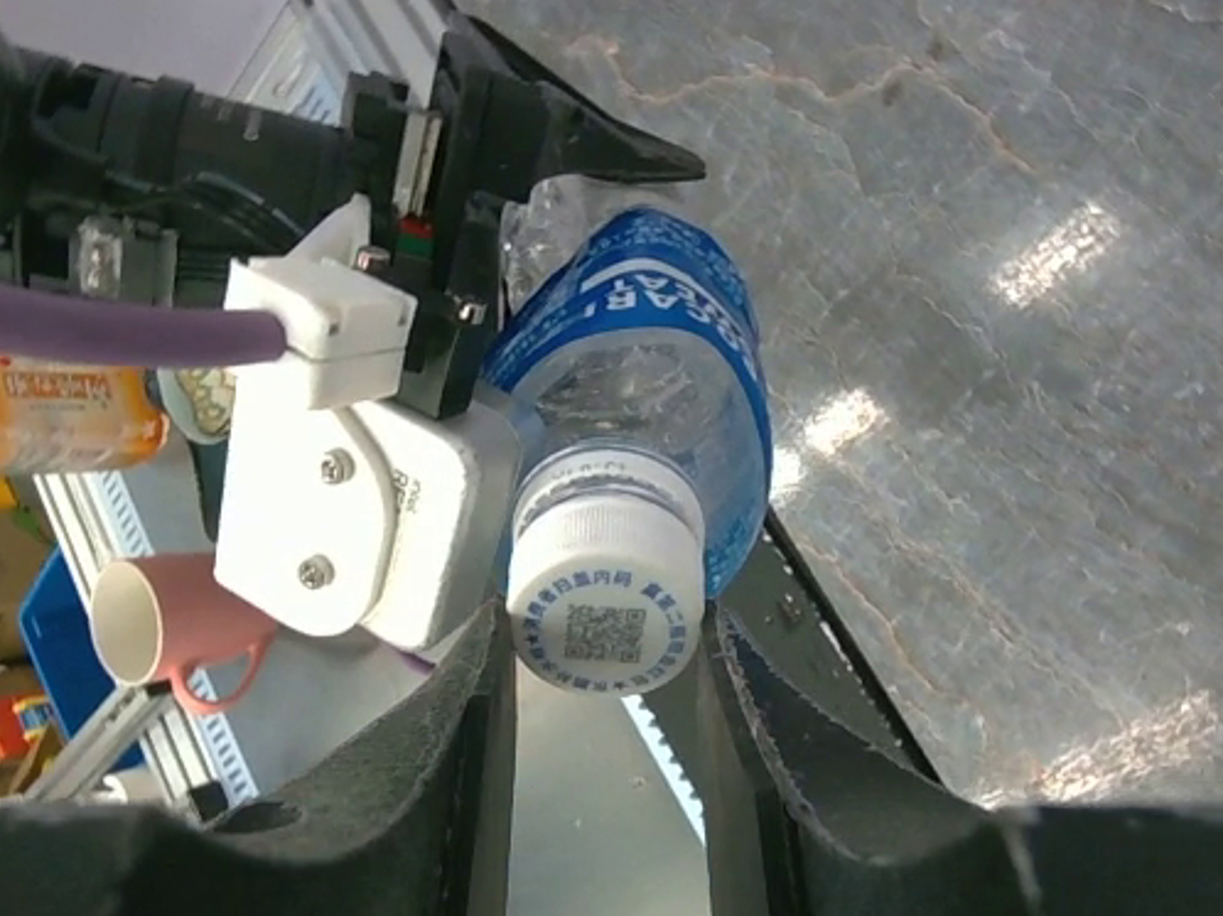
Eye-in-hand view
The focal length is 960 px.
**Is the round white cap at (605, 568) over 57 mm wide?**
Nope

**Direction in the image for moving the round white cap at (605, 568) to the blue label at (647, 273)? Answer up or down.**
up

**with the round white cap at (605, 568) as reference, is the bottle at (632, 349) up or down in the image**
up

